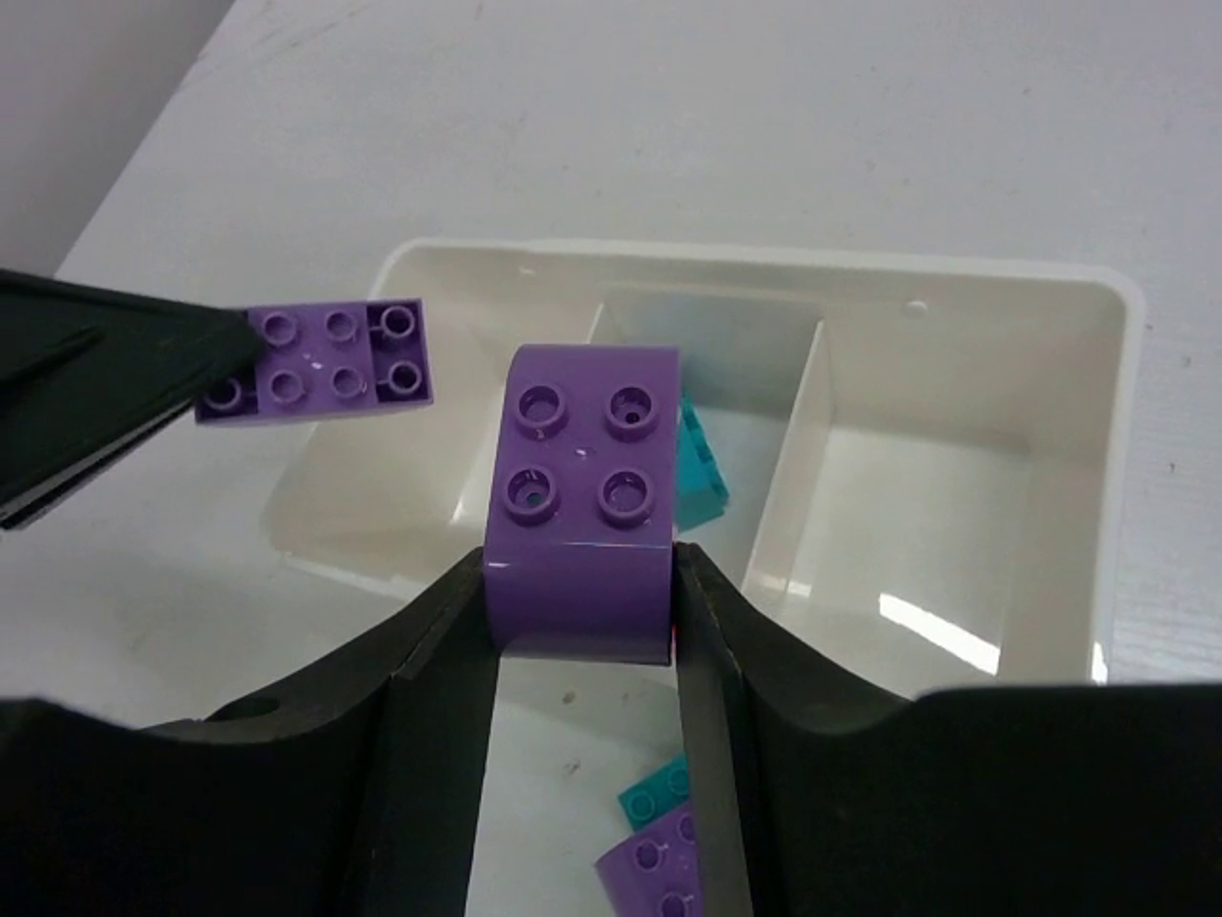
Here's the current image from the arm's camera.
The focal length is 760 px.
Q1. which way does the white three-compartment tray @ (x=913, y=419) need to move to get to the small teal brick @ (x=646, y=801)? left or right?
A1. left

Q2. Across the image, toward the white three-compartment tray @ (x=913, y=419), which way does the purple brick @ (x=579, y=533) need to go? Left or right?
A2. right

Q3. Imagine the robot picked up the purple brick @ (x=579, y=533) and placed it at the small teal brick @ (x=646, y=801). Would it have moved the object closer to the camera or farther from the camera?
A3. farther

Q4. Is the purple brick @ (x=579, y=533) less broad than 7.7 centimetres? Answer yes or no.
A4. yes

